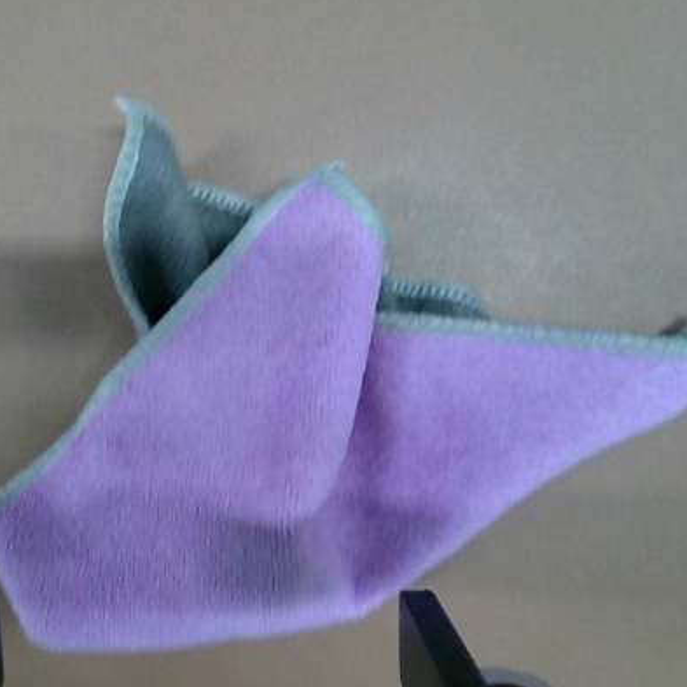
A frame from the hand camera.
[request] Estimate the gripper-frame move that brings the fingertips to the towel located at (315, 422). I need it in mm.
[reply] 30 mm right, then 38 mm up, then 32 mm forward
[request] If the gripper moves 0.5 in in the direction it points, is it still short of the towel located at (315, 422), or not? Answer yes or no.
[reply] yes
